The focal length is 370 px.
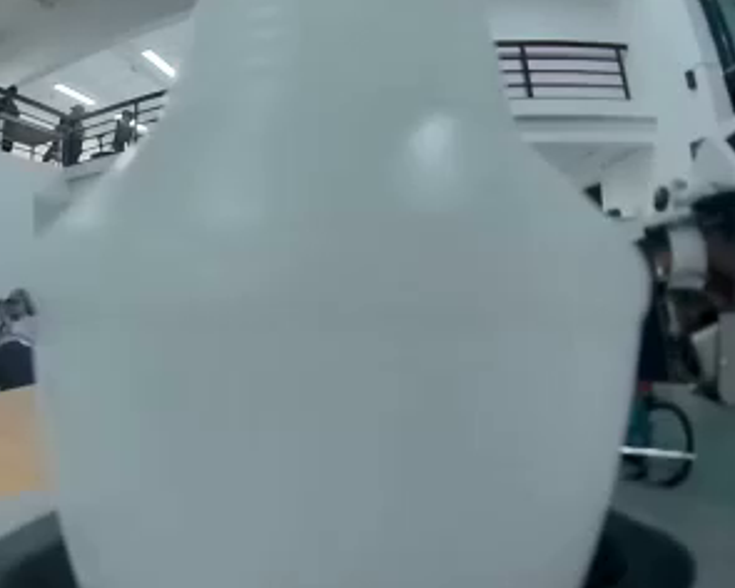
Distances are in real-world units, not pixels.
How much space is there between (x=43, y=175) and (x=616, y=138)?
20.307 ft

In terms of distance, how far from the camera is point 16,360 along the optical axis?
1.573 metres

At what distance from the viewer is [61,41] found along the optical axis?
11.248ft

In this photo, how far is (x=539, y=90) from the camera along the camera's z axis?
11.548 feet

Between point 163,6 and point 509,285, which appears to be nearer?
point 509,285

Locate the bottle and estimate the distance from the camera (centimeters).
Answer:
[335,352], 6.6 centimeters

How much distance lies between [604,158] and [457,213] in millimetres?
4875

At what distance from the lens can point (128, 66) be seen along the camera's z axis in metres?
4.772

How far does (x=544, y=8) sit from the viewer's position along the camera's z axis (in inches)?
136.17

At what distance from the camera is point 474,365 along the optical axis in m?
0.069

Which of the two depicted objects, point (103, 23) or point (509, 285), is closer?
point (509, 285)

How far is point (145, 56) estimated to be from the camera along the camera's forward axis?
4.680 meters

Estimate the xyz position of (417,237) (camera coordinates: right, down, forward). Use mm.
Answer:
(9, -10, 69)

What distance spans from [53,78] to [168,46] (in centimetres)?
215.2

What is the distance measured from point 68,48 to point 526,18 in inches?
224.67

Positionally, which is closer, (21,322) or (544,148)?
(21,322)

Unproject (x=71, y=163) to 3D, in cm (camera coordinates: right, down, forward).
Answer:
(-373.1, -170.7, 373.8)

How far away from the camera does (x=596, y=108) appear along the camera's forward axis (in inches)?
126.33
